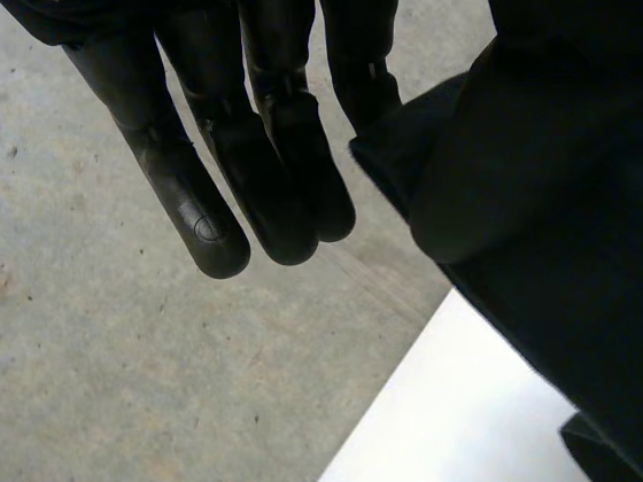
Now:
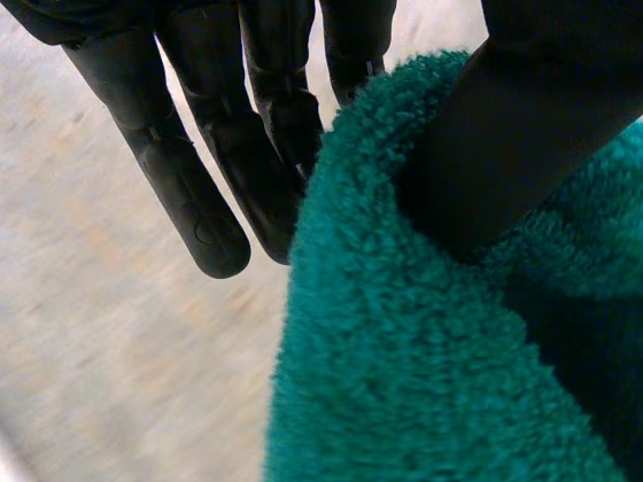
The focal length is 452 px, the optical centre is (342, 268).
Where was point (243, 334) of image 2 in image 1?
[10, 321]
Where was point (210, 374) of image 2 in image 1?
out of view
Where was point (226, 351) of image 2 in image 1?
out of view
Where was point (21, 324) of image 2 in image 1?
out of view
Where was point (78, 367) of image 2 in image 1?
out of view
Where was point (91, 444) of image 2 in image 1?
out of view
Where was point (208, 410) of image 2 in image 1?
out of view
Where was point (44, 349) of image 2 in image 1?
out of view
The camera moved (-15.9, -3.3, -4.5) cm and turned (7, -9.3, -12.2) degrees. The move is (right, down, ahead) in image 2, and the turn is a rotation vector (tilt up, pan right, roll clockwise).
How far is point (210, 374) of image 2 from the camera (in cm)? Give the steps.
Match in image 1: out of view, so can't triangulate
Estimated depth ~ 55.3 cm
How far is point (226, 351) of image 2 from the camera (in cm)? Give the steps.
Match in image 1: out of view, so can't triangulate
Estimated depth ~ 55.9 cm
